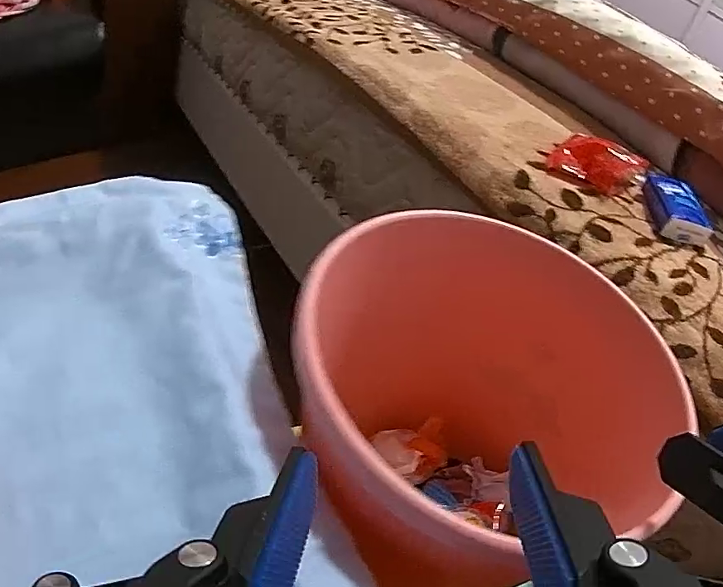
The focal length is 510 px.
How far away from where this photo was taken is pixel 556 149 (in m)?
0.471

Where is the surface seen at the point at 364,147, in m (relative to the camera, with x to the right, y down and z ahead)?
(0.002, -0.180, 0.614)

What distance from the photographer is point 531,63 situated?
25.86 inches

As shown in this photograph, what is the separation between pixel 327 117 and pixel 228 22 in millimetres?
410

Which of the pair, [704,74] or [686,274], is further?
[704,74]

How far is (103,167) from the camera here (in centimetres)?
110.9

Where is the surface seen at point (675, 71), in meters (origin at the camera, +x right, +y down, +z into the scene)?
(0.357, -0.269, 0.473)

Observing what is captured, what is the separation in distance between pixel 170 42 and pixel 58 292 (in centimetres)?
108.6

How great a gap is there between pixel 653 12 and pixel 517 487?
9.760ft

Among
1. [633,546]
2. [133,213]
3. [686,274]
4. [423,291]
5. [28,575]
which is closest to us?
[633,546]

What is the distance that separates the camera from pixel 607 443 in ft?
0.977

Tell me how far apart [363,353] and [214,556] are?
26.0 cm

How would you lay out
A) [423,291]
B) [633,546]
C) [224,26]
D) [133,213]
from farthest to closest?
[224,26]
[423,291]
[133,213]
[633,546]

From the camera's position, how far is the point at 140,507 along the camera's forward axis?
0.179 meters

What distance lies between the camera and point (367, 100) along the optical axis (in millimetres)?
577

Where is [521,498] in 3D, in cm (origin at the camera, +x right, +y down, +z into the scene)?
(3.4, 4.4, 10.0)

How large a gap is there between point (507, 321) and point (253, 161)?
26.51 inches

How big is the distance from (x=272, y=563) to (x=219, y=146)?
1.046m

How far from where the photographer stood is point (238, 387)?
0.744ft

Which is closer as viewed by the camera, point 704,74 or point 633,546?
point 633,546

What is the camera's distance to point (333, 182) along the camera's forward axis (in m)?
0.691

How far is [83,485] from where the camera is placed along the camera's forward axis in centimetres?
17.9

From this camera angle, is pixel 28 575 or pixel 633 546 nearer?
pixel 633 546
